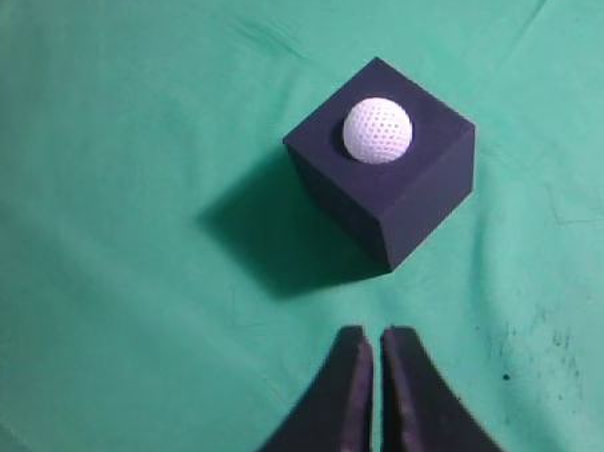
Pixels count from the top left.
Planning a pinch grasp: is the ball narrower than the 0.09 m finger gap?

Yes.

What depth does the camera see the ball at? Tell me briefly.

Depth: 0.367 m.

